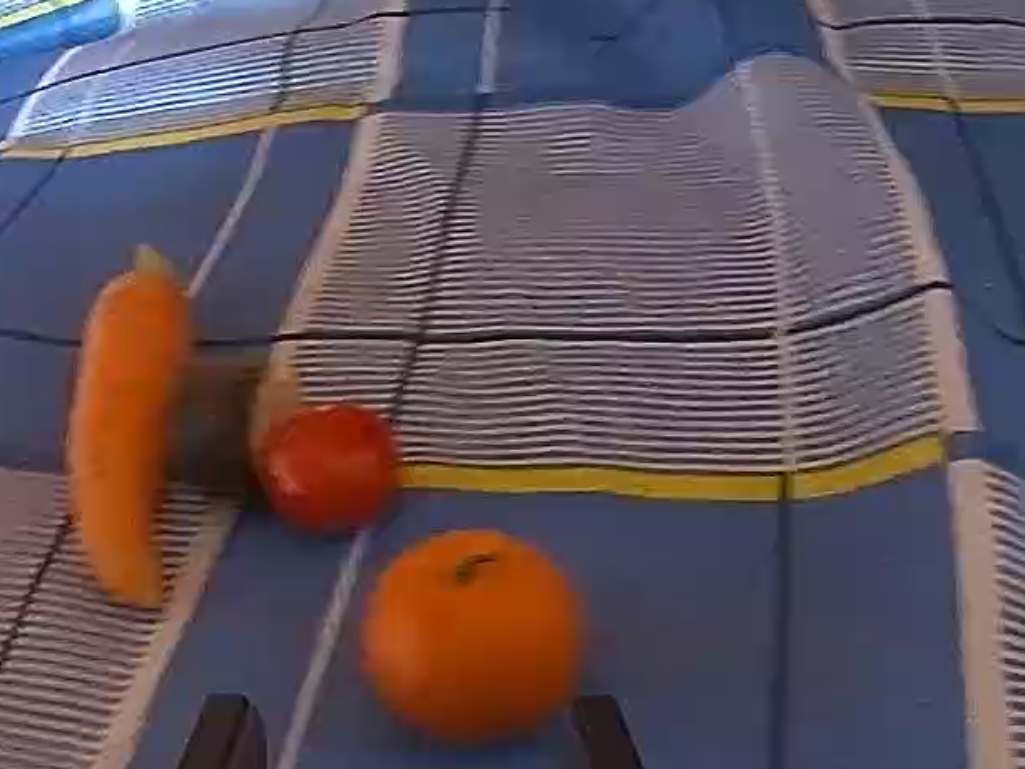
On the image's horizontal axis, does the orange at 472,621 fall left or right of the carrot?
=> right
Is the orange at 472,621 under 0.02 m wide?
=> no
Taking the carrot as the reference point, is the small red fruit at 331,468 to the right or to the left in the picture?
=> right
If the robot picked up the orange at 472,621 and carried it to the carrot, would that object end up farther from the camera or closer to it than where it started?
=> farther
